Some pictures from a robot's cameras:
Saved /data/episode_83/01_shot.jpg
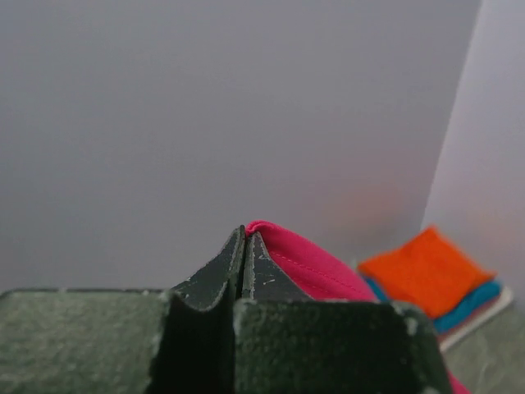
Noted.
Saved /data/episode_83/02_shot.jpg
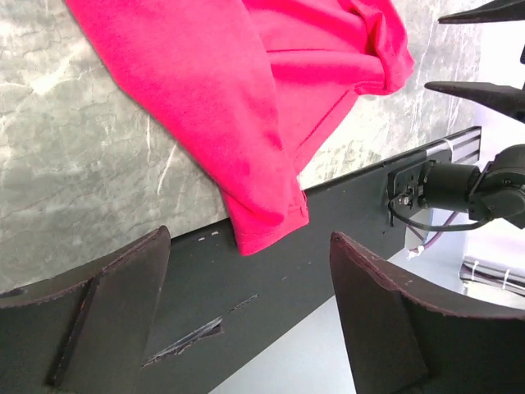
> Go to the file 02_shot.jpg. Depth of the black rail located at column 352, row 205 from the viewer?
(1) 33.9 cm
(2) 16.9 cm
(1) 33.9 cm
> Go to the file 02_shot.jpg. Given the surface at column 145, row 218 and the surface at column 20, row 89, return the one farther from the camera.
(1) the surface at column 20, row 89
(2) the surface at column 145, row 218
(2) the surface at column 145, row 218
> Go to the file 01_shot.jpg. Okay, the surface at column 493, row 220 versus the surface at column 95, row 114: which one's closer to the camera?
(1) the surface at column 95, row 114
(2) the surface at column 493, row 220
(1) the surface at column 95, row 114
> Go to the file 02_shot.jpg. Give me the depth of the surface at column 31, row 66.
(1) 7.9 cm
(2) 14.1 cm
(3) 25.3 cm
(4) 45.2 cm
(2) 14.1 cm
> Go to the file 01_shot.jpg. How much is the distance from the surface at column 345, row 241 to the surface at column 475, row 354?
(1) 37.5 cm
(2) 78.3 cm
(1) 37.5 cm
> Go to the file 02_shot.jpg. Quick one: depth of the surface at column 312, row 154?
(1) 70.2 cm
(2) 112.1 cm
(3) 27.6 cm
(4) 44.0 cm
(3) 27.6 cm
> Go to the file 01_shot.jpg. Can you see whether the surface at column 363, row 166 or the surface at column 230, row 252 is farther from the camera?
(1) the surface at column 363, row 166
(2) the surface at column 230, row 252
(1) the surface at column 363, row 166
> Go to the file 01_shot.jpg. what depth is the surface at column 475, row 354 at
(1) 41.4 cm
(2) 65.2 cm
(2) 65.2 cm
